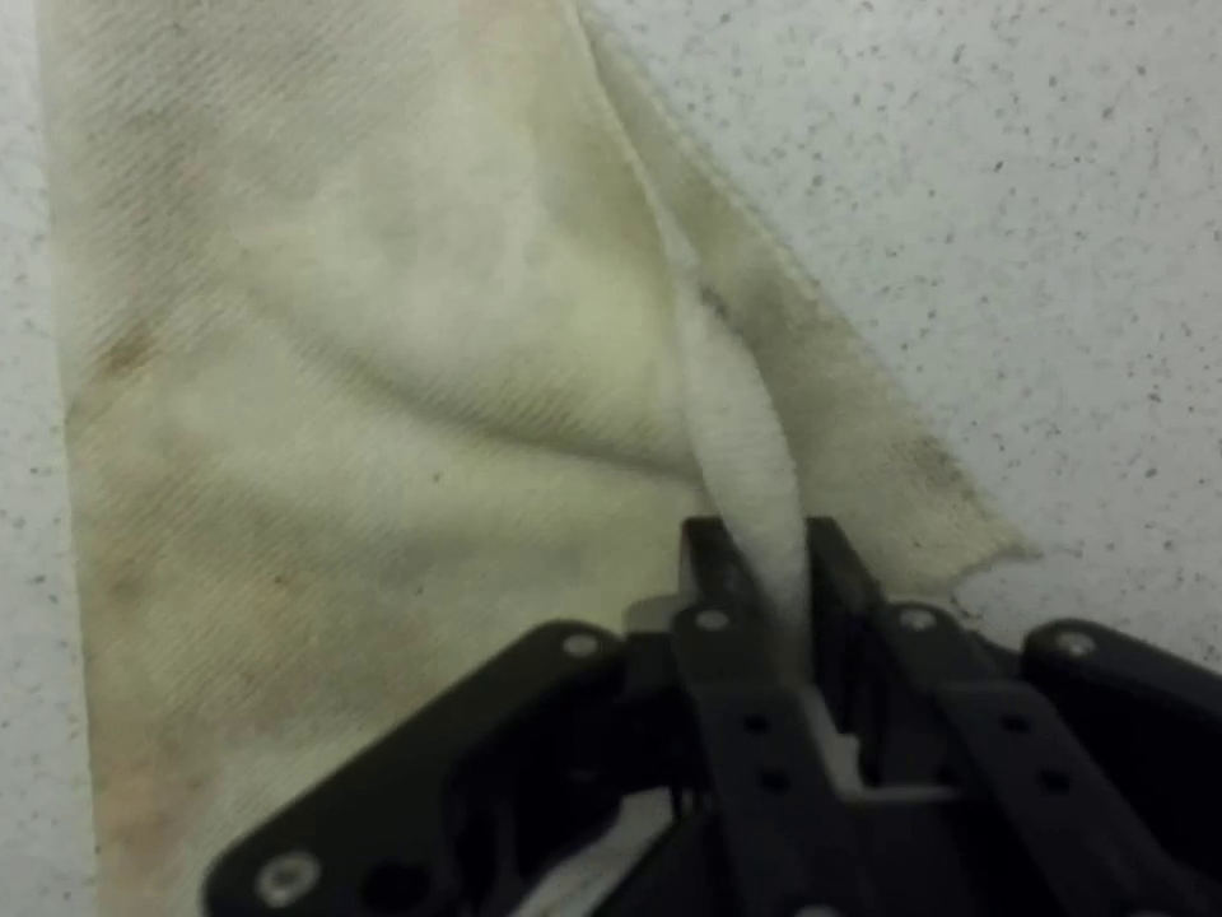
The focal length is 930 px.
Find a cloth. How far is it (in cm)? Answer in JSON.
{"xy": [453, 341], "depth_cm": 18.7}
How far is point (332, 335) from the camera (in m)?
0.188
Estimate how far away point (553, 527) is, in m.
0.199
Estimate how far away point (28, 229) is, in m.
0.187
